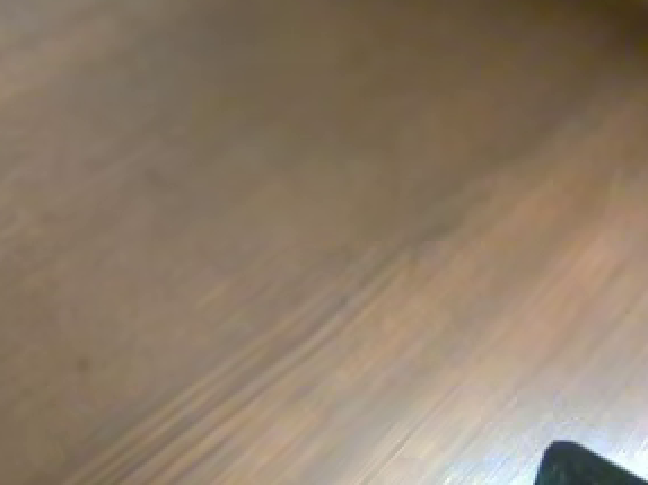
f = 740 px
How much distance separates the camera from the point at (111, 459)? 15.2 in
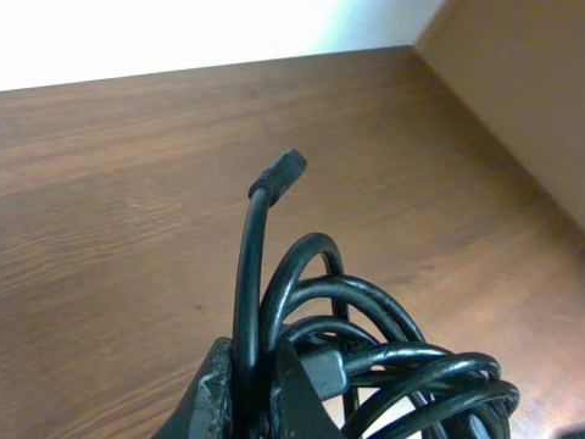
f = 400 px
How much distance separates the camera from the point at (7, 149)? 16.0 in
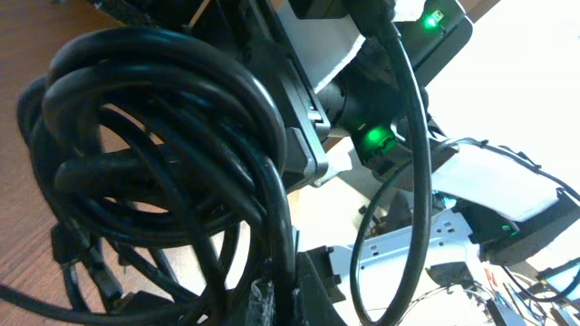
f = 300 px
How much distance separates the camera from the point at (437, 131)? 10.6 in
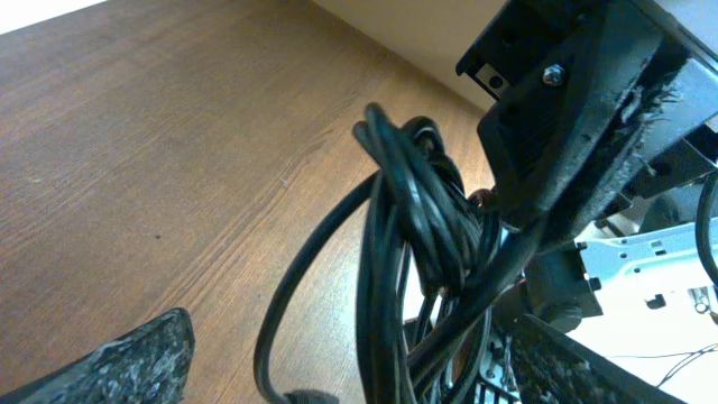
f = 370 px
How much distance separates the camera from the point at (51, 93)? 17.8 in
